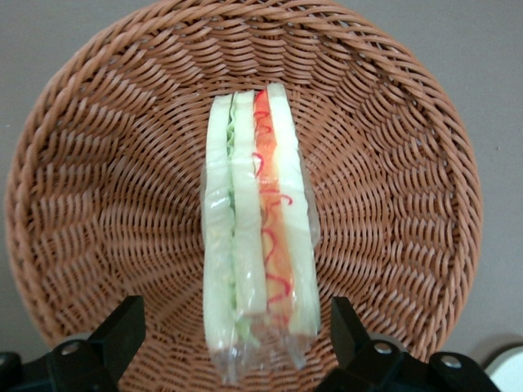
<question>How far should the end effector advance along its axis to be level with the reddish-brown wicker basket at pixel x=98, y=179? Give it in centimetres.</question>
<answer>approximately 7.3 cm</answer>
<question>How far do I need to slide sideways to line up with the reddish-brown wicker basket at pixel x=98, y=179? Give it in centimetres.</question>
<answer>left 10.6 cm</answer>
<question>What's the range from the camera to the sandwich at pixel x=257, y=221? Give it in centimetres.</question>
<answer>approximately 14.6 cm</answer>
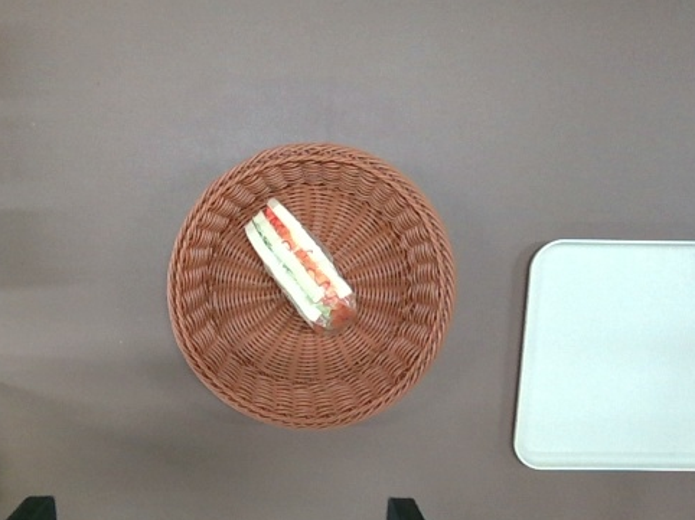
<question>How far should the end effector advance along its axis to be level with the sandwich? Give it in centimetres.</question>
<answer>approximately 37.3 cm</answer>
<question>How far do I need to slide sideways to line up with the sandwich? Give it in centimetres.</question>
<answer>right 4.5 cm</answer>
